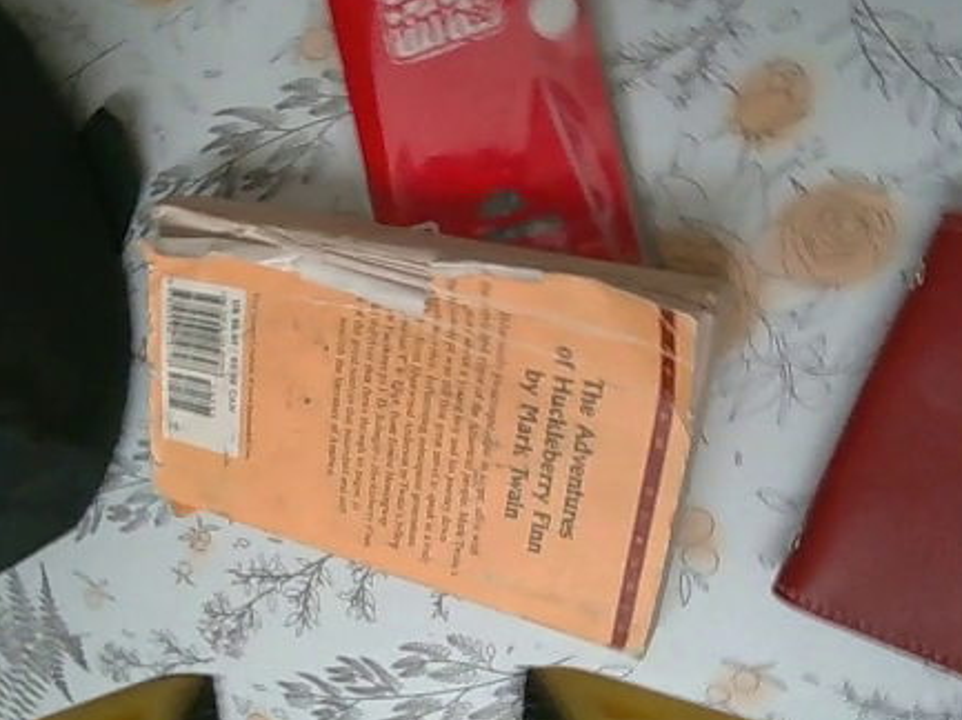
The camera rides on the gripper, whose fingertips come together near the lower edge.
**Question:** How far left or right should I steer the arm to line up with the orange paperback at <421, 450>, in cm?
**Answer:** 1.8 centimeters to the right.

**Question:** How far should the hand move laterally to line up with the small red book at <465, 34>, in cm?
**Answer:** 3.1 centimeters to the right.

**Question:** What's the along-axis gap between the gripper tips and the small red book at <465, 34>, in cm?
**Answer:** 20.2 centimeters.

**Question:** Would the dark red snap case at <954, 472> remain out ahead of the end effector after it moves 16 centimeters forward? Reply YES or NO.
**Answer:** NO.

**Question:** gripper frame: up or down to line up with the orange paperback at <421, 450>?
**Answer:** Down.

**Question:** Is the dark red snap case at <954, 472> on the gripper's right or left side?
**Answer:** Right.

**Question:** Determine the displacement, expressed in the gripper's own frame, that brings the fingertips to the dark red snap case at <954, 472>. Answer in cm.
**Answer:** 14.0 centimeters to the right / 3.4 centimeters down / 10.4 centimeters forward.

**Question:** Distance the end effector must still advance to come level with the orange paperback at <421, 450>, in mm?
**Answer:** 157 millimeters.

